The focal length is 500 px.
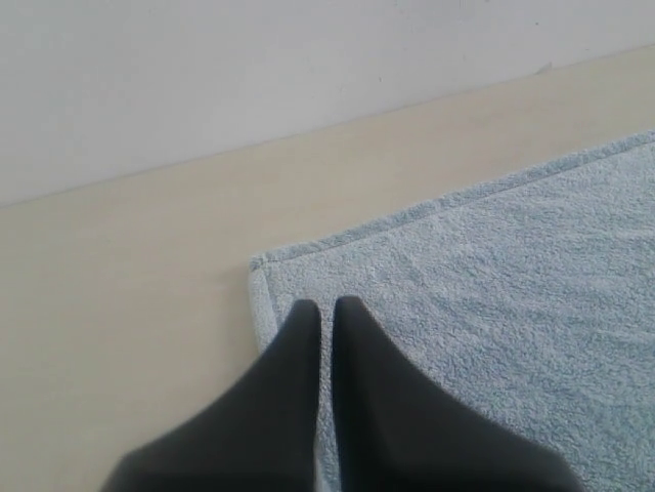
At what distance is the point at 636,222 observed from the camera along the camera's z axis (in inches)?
15.63

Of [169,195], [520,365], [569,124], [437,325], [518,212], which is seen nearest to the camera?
[520,365]

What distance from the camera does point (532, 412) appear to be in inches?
11.29

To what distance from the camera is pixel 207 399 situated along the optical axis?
1.136 ft

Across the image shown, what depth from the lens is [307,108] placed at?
665 mm

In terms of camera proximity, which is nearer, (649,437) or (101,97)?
(649,437)

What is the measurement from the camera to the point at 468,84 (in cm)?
67.8

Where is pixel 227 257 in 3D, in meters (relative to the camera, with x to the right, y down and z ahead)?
(-0.093, 0.033, 0.479)

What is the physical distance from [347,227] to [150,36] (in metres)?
0.333

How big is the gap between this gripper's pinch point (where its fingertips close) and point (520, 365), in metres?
0.234

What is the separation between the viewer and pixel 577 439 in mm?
269

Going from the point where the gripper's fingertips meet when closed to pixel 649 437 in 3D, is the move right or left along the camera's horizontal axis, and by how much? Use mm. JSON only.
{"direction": "right", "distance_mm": 165}

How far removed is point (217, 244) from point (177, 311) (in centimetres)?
9.0

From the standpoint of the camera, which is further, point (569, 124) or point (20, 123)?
point (20, 123)

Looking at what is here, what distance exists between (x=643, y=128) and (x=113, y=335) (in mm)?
537

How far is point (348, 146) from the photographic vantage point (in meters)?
0.622

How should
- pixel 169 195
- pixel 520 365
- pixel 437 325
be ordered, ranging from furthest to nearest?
1. pixel 169 195
2. pixel 437 325
3. pixel 520 365

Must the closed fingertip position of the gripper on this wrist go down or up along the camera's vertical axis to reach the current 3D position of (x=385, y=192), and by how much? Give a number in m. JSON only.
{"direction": "up", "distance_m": 0.064}

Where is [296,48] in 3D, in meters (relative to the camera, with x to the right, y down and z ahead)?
(-0.036, -0.214, 0.620)

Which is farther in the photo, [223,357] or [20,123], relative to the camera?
[20,123]

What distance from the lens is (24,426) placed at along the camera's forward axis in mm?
362

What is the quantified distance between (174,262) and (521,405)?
0.334 m

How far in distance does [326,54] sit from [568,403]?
18.98 inches

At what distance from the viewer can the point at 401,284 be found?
395 millimetres

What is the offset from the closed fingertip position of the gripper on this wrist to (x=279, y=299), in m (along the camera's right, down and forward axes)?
(-0.039, 0.031, 0.293)

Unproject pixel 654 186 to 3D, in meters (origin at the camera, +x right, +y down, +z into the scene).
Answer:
(0.278, -0.032, 0.431)

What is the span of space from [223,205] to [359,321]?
0.480 meters
